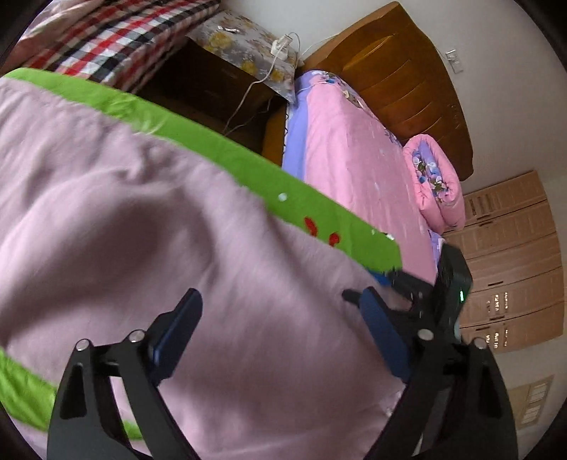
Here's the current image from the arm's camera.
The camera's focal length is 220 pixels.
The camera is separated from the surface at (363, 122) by 81.3 cm.
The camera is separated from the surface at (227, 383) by 12.7 cm.
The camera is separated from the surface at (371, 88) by 97.3 cm.
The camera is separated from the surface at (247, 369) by 14.1 cm.
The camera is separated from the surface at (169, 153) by 16.2 cm.
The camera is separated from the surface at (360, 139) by 72.5 cm.
